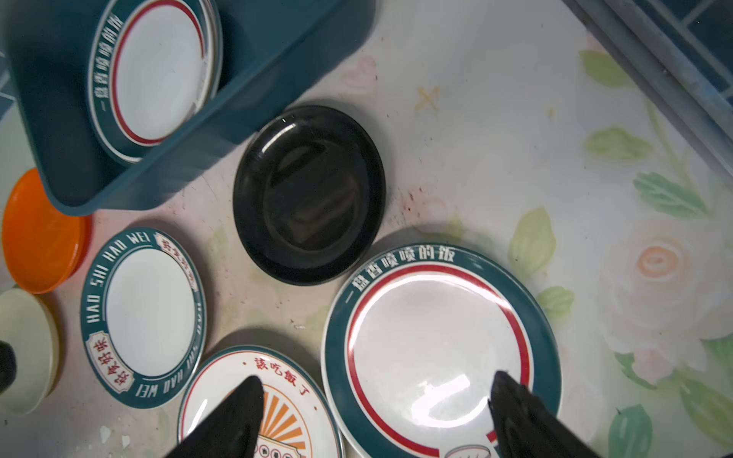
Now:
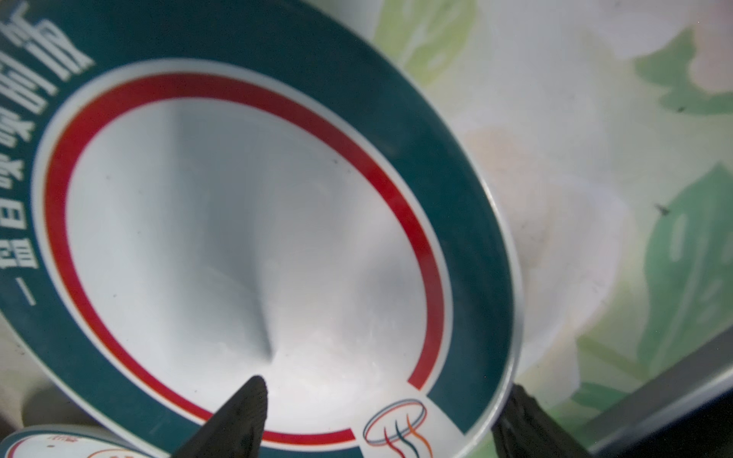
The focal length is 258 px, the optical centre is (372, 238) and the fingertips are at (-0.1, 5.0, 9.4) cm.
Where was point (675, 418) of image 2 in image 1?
out of view
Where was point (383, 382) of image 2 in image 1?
[470, 431]
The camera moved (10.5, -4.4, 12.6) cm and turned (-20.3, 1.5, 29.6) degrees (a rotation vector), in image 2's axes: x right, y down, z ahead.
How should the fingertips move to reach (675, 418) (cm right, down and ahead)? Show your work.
Same point in image 1: out of view, so can't triangulate
Estimated depth: about 9.7 cm
Right of the camera: about 11.5 cm
Down from the camera: about 6.3 cm
From the fingertips = (right, down, depth) - fingertips = (11.5, 6.3, 9.7) - (-0.1, 5.0, 9.4) = (11.6, 1.3, 0.3) cm
Would closing now pinch that exact spot? no
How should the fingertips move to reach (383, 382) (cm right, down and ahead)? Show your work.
Same point in image 1: (470, 431)
Lens distortion: small, but non-square pixels can throw off triangulation
Estimated depth: about 10.5 cm
Right of the camera: about 0.4 cm
Down from the camera: about 5.5 cm
From the fingertips = (right, down, depth) - fingertips = (0.4, 5.5, 10.5) - (-0.1, 5.0, 9.4) = (0.5, 0.5, 1.1) cm
Would closing now pinch that exact spot? maybe
